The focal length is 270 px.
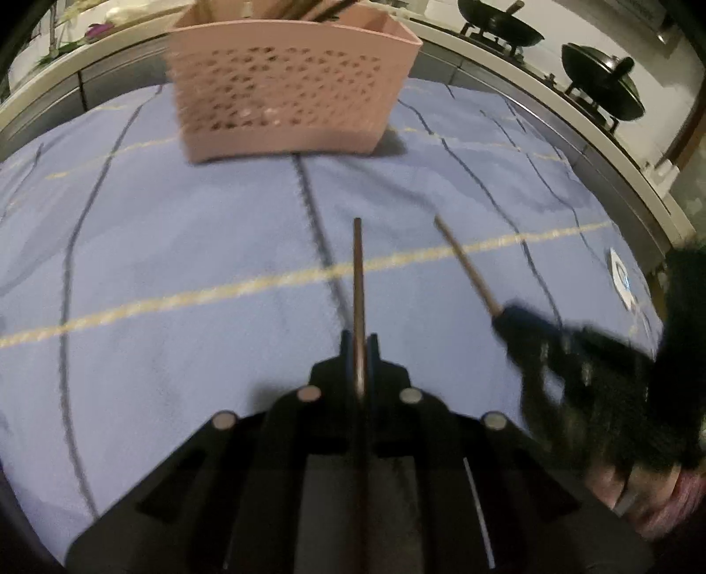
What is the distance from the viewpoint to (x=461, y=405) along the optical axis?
4.92 inches

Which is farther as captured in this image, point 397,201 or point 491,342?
point 397,201

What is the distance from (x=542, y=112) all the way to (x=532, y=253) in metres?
0.508

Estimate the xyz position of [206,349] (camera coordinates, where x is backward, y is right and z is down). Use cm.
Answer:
(-10.6, -6.8, 3.1)

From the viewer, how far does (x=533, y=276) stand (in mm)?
186

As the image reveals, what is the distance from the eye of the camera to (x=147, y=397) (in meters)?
0.085

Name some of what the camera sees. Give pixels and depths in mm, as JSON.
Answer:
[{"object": "blue cloth", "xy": [176, 247], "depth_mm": 125}, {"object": "dark brown chopstick", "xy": [358, 282], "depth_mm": 140}, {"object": "pink perforated basket", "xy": [287, 92], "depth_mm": 137}]

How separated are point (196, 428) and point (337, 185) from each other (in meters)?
0.165

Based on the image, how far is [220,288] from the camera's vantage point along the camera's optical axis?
12.2 centimetres

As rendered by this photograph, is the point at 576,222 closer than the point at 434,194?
No

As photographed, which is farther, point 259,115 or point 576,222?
point 576,222

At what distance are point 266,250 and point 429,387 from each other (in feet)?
0.363

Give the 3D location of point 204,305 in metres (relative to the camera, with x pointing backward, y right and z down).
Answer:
(-0.115, -0.073, 0.013)

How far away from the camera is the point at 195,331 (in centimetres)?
10.8

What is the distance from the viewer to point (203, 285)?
120 millimetres

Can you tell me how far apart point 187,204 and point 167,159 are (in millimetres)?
61

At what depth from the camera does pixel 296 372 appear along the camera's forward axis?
11.4 centimetres

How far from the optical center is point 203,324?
0.364ft
